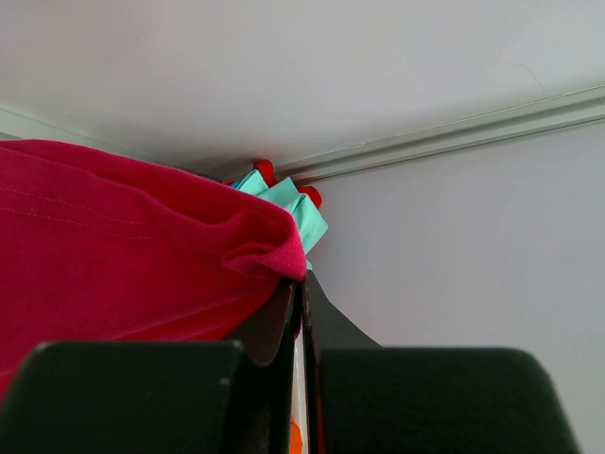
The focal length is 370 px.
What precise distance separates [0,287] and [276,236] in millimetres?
120

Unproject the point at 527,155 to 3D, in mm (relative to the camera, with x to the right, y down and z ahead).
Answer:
(259, -82, 425)

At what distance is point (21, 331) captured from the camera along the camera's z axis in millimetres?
156

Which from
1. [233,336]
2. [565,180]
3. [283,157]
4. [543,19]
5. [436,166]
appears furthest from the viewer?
[283,157]

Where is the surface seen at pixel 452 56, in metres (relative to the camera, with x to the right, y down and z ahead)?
(0.123, -0.141, 0.304)

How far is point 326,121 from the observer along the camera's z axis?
413 mm

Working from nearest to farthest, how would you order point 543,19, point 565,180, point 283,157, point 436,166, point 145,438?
point 145,438, point 543,19, point 565,180, point 436,166, point 283,157

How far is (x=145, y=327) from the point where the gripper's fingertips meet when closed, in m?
0.071

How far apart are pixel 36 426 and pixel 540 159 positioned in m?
0.496

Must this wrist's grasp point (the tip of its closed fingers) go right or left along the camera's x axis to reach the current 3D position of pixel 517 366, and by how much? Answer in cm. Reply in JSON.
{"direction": "right", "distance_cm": 2.1}

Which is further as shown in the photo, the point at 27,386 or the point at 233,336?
the point at 233,336

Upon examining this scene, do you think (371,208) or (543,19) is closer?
(543,19)

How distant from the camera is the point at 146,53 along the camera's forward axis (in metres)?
0.272

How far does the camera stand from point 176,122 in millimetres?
387

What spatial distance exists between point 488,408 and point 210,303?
0.141 m

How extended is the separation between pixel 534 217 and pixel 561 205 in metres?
0.029

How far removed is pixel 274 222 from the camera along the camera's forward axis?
156 millimetres

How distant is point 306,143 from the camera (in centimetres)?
47.3

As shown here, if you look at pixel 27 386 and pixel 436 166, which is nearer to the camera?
pixel 27 386

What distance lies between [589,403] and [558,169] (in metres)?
0.250

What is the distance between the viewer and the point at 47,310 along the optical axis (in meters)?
0.161

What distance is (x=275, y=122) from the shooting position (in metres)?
0.404

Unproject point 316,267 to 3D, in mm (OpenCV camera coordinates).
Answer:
(18, 59, 540)

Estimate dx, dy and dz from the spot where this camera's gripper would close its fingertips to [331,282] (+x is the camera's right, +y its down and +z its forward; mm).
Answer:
(42, 61, 378)

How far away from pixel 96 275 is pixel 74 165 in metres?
0.051

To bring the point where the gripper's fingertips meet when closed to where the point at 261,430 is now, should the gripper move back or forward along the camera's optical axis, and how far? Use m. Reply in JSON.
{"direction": "back", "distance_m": 0.096}

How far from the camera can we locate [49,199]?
16.8cm
